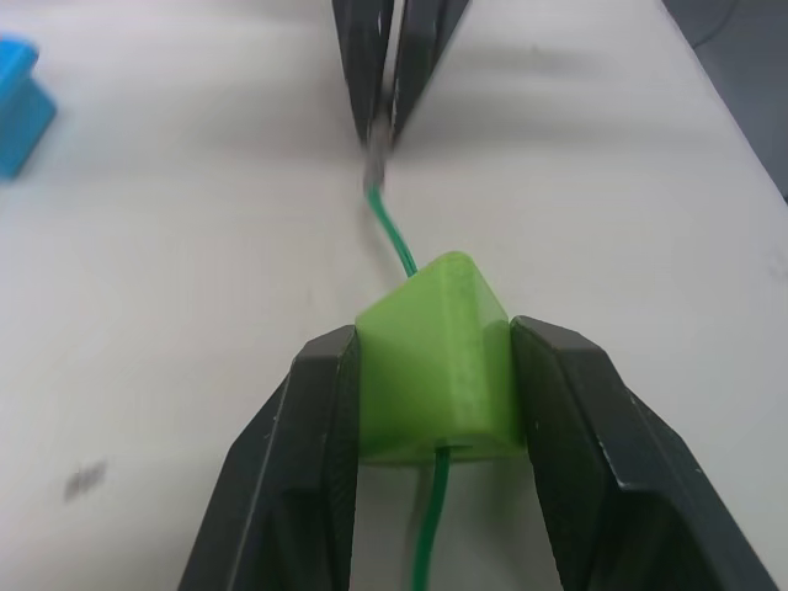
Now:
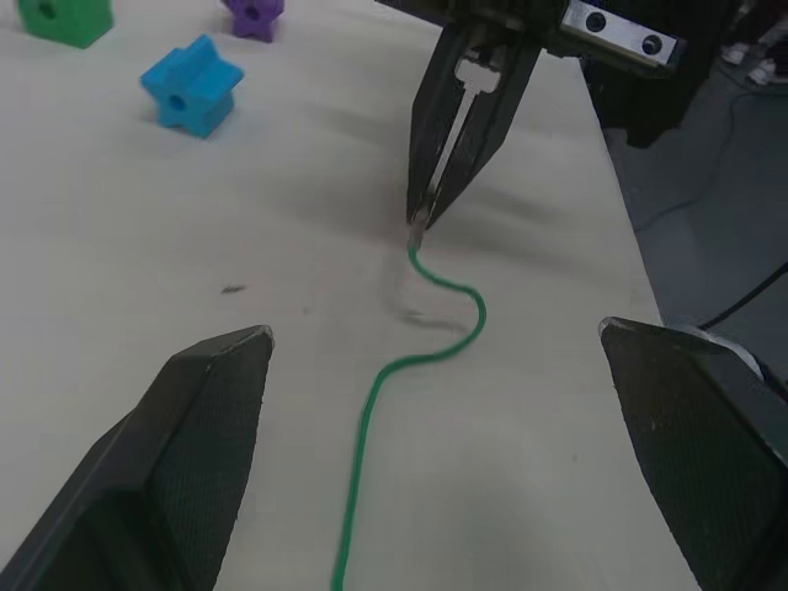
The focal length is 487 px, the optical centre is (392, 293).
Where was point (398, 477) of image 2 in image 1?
out of view
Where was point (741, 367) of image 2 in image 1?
on the gripper
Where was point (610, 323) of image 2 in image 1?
on the gripper
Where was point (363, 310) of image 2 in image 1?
hidden
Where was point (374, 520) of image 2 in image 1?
out of view
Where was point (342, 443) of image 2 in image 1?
out of view
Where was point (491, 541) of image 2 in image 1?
out of view
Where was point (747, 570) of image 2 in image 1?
on the gripper
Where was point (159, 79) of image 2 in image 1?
out of view
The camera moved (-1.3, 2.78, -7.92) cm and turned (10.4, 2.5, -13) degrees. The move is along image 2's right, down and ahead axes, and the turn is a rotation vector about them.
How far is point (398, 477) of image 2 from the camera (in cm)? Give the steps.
In image 1: out of view, so can't triangulate
Estimated depth ≈ 13.2 cm
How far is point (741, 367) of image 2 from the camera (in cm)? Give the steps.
In image 1: it moves with the camera, so can't triangulate
Estimated depth ≈ 7.0 cm
